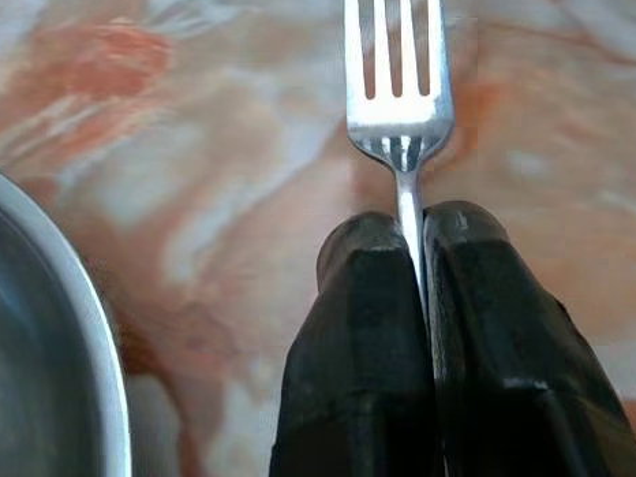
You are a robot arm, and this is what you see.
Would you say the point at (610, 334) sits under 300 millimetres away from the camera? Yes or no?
yes
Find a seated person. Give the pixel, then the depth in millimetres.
no seated person in view
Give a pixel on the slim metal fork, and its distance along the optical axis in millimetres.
(399, 100), 123 millimetres
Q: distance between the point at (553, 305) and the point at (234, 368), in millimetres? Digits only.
87
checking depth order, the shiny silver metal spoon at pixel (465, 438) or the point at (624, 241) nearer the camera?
can't see any shiny silver metal spoon
